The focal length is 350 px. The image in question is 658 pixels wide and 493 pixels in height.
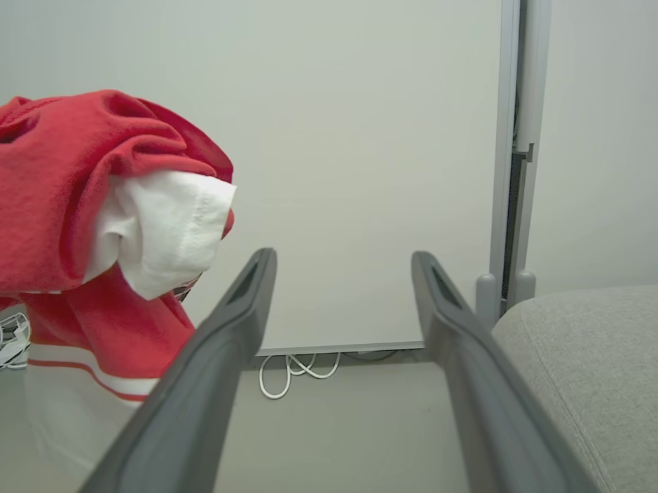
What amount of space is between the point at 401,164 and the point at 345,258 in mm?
220

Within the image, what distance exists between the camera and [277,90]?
0.601 metres

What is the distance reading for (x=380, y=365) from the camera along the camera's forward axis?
32.72 inches

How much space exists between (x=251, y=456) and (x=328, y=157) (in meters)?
0.588

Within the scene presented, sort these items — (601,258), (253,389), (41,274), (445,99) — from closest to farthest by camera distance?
(41,274) → (445,99) → (601,258) → (253,389)

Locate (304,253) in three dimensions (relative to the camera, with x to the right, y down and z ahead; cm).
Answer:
(-5.0, 1.3, 71.6)

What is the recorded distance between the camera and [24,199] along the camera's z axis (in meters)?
0.130

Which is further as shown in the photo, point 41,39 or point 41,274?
point 41,39

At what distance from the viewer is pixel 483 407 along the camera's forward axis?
6.1 centimetres

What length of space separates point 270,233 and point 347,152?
228mm

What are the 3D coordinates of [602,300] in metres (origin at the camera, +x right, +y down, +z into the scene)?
(0.329, 0.065, 0.388)

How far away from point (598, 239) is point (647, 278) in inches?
5.89

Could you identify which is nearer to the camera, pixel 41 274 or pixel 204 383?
pixel 204 383

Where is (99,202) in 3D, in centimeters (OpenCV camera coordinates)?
(-9.3, -1.8, 14.2)

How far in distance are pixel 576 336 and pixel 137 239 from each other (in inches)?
15.90

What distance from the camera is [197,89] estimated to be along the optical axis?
0.615 meters

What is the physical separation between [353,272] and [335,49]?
1.370ft

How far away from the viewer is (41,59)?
62.2 centimetres

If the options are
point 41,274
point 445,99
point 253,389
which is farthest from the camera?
point 253,389

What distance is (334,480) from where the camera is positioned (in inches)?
23.35

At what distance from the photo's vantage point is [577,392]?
288 mm

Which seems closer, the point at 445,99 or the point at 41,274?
the point at 41,274

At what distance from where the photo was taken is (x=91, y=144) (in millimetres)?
139
